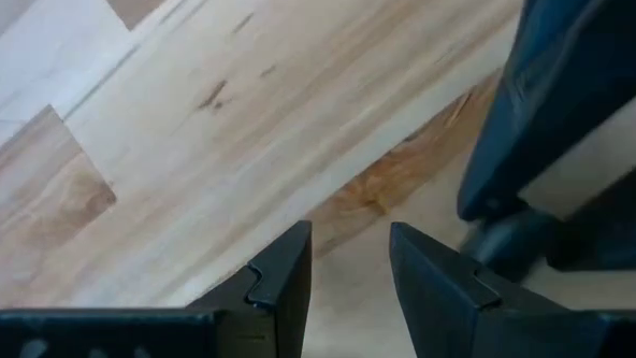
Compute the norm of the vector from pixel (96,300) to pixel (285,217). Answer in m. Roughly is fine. 0.08 m
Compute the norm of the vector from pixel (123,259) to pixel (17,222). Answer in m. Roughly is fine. 0.04 m
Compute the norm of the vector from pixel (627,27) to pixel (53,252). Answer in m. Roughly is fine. 0.17 m
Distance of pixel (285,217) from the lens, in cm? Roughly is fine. 12 cm
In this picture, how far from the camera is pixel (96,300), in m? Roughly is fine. 0.12 m
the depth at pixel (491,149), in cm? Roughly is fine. 9 cm
